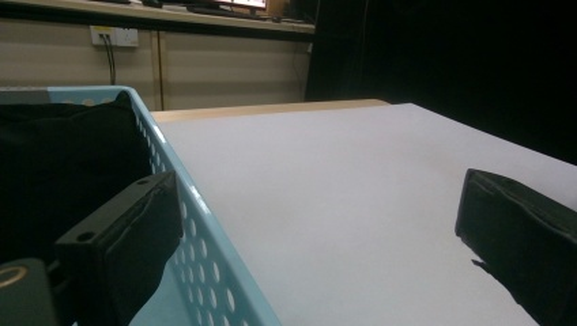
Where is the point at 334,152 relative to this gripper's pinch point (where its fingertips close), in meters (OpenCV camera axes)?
(0.054, -0.017, 0.306)

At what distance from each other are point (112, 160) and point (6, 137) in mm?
56

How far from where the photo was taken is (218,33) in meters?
1.118

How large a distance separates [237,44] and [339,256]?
152.9cm

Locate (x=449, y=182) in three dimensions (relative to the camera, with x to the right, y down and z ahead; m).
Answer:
(0.214, 0.026, 0.390)

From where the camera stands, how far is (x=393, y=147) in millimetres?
468

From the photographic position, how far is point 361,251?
0.249 meters

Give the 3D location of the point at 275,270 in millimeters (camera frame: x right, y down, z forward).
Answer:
(-10, 80, 218)

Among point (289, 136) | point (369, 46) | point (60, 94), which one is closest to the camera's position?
point (60, 94)

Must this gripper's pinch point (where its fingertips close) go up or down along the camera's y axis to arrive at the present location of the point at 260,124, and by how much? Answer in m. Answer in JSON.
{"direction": "up", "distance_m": 0.064}

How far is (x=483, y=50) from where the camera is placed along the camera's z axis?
1.008 m

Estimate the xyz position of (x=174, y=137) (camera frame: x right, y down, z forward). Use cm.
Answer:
(-14.8, -3.3, 38.3)

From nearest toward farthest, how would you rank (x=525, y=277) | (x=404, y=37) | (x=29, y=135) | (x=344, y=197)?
(x=525, y=277) < (x=29, y=135) < (x=344, y=197) < (x=404, y=37)

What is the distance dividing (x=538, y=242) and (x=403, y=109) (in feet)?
2.177

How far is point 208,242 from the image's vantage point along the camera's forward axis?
128mm

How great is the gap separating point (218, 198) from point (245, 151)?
0.357ft

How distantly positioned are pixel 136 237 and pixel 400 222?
0.274 metres

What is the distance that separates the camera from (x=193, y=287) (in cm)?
15.6

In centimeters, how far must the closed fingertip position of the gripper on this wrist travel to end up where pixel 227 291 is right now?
5.8

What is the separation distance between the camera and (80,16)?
0.892 metres

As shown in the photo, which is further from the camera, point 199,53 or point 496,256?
point 199,53

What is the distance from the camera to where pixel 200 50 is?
1.467m

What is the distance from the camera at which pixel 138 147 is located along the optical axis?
0.210 metres

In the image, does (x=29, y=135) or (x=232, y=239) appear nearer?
(x=29, y=135)

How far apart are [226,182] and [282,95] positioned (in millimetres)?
1661

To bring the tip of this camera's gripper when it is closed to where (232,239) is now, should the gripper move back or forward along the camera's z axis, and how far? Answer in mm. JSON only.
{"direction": "forward", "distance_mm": 127}

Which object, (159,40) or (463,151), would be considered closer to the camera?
(463,151)
